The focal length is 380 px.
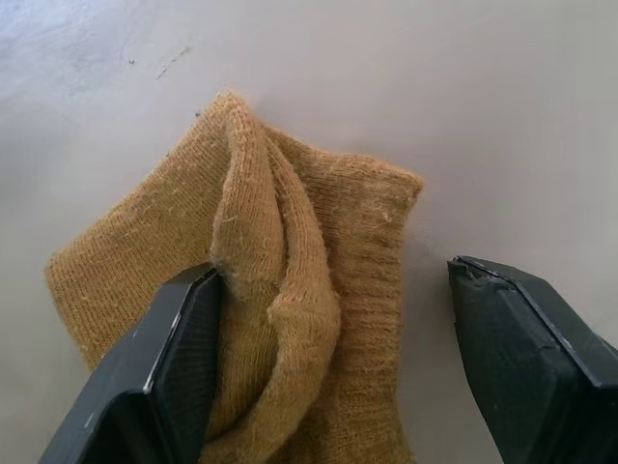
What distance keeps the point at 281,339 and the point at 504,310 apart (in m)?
0.043

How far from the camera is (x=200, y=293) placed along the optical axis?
0.076 m

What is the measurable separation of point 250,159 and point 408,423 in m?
0.071

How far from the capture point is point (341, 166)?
0.096 metres

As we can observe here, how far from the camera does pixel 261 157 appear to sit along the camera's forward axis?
9.0 centimetres

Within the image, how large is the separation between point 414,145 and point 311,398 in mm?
79

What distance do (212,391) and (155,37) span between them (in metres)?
0.148

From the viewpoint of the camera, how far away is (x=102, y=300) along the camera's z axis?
98 mm

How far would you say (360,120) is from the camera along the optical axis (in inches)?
4.90

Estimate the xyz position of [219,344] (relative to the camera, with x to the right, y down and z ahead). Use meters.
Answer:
(-0.019, 0.025, 0.084)

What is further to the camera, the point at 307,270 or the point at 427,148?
the point at 427,148

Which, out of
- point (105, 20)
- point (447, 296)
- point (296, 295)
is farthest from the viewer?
point (105, 20)

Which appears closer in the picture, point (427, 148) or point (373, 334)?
point (373, 334)

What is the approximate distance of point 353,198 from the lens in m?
0.094

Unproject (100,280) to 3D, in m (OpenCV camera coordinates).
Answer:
(-0.053, 0.013, 0.100)

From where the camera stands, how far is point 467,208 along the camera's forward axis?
10.7 centimetres

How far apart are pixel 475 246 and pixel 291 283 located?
0.179 feet

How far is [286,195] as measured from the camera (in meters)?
0.091

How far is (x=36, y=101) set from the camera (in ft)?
0.531

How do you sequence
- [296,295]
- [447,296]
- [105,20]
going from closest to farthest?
[296,295] → [447,296] → [105,20]

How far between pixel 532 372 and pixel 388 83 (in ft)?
0.322

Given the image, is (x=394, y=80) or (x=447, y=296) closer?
(x=447, y=296)

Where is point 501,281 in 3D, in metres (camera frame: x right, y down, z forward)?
(0.040, 0.010, 0.076)
